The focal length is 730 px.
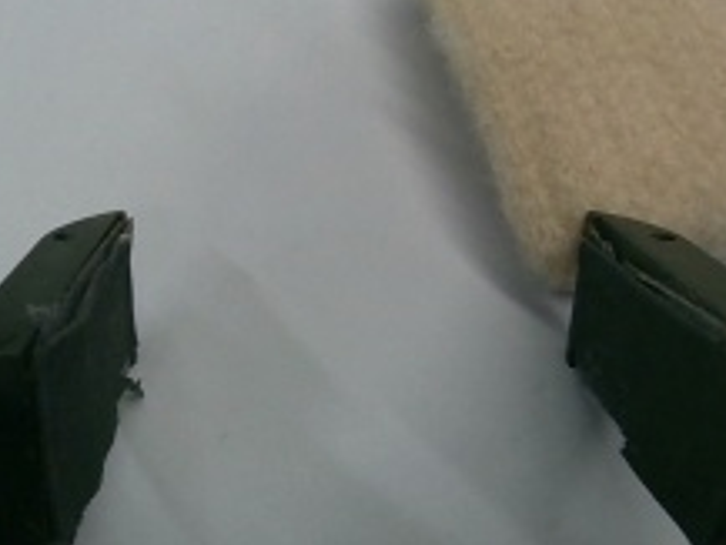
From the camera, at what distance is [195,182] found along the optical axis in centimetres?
12.1

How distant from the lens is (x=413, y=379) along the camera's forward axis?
4.30 inches

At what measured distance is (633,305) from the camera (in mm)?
81

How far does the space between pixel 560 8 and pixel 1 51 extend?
102mm

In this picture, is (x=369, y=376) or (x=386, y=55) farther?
(x=386, y=55)

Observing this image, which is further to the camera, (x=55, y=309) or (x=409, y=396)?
(x=409, y=396)

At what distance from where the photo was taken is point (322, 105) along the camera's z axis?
0.130 meters

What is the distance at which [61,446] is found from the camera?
6.7 centimetres

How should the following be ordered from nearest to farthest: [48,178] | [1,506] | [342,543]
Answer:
[1,506] < [342,543] < [48,178]

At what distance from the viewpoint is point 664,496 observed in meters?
0.079

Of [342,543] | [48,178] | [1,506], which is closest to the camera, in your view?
[1,506]

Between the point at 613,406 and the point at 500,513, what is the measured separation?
0.083 ft

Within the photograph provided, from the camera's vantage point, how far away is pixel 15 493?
6.5cm

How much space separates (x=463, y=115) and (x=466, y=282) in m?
0.033

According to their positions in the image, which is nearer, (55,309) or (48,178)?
(55,309)

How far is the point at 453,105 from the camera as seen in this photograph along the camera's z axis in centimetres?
13.2

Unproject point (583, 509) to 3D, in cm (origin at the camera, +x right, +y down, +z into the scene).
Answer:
(2.9, 3.2, 10.4)

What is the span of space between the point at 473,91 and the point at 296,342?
50 mm

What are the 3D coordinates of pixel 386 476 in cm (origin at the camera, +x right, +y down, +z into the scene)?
(0.3, 2.8, 10.3)

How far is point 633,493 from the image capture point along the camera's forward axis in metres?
0.105

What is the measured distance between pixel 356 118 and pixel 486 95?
0.94 inches

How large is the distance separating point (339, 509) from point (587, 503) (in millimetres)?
34

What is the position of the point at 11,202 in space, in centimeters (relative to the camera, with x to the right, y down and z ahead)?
(-5.9, -1.2, 11.7)
